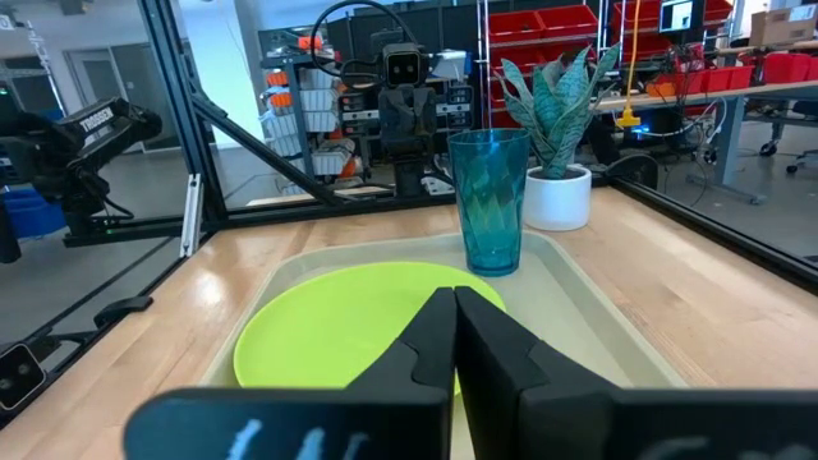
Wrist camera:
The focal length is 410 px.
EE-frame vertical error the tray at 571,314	down 15.0 cm
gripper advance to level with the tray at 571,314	23.3 cm
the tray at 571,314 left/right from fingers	right 13.8 cm
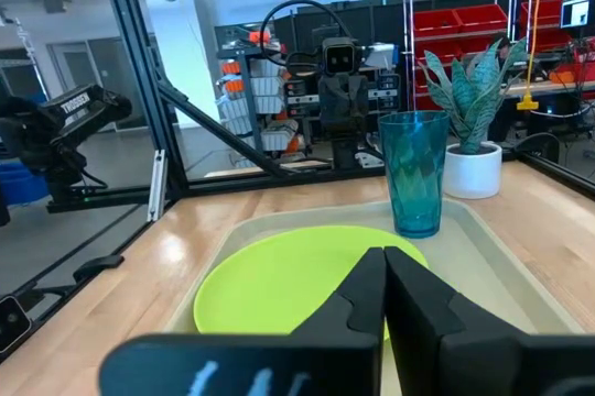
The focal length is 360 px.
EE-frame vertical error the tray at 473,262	down 15.1 cm
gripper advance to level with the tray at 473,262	25.3 cm
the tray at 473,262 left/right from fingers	right 13.1 cm
